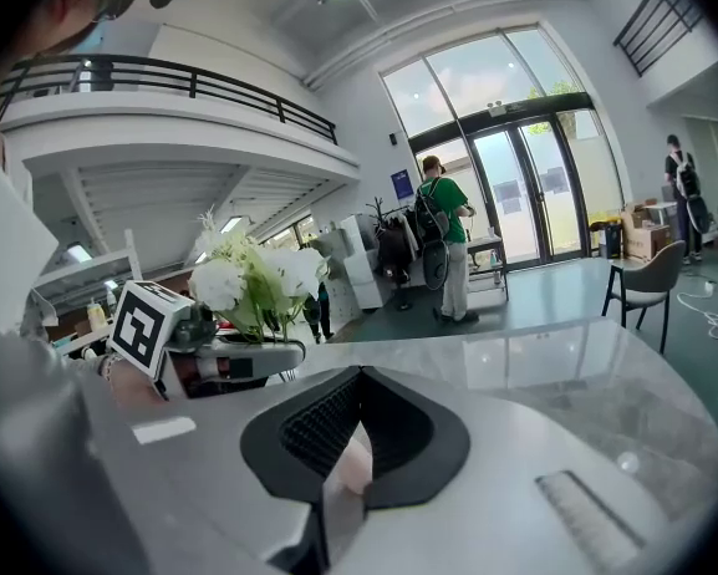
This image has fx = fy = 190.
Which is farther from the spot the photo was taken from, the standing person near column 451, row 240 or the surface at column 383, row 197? Of the standing person near column 451, row 240 and the surface at column 383, row 197, the more distant from the viewpoint is the surface at column 383, row 197.
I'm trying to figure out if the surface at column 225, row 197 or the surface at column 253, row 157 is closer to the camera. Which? Checking the surface at column 225, row 197 against the surface at column 253, row 157, the one with less depth is the surface at column 253, row 157.
